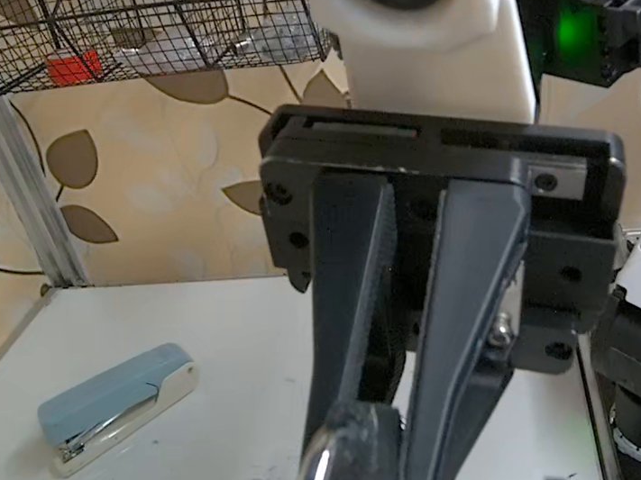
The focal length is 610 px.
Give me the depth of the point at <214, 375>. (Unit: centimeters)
73.0 cm
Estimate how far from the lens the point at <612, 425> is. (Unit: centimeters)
53.5 cm
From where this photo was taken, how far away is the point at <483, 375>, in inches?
6.4 in
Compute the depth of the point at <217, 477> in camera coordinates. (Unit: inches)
24.4 in
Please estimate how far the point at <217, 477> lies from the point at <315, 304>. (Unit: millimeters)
523 mm
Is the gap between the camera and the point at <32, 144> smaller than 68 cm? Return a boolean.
false
